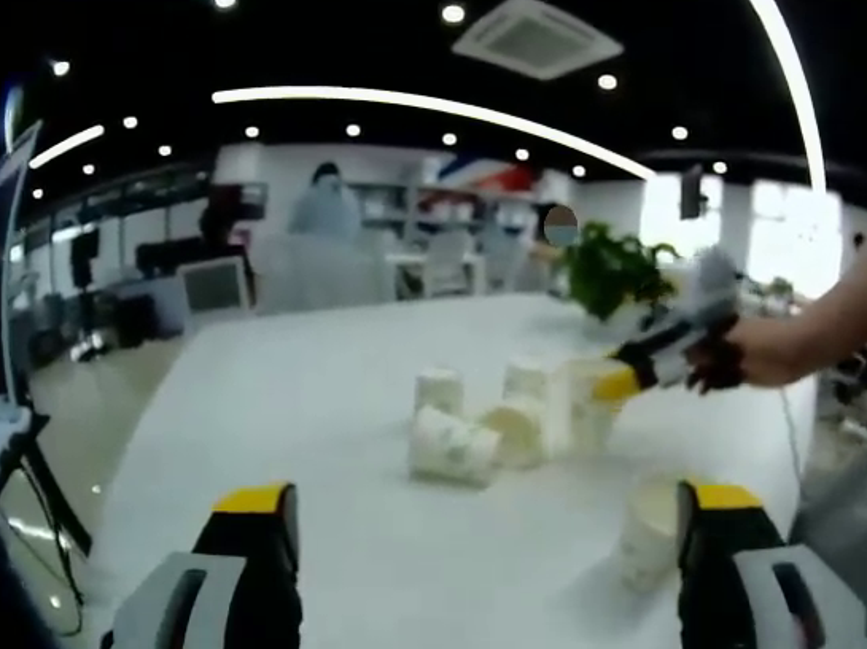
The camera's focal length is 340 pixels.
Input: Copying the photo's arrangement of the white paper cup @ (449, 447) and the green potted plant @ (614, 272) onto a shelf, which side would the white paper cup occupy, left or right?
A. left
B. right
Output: A
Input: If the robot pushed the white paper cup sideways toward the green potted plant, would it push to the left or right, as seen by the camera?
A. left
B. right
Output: B
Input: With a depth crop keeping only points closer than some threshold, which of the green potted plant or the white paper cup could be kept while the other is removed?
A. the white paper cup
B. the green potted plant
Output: A
